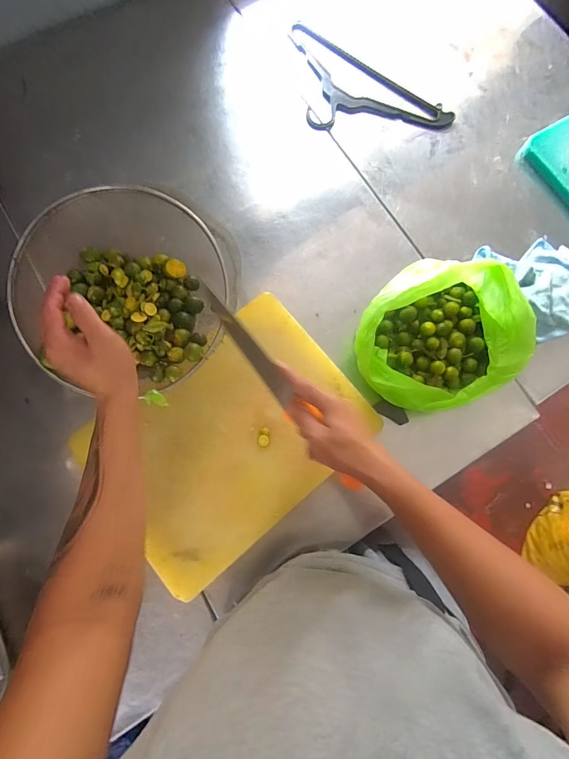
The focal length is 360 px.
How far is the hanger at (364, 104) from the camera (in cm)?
72.1
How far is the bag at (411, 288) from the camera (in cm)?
55.9
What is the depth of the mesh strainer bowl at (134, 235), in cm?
54.2
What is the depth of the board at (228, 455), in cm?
55.7
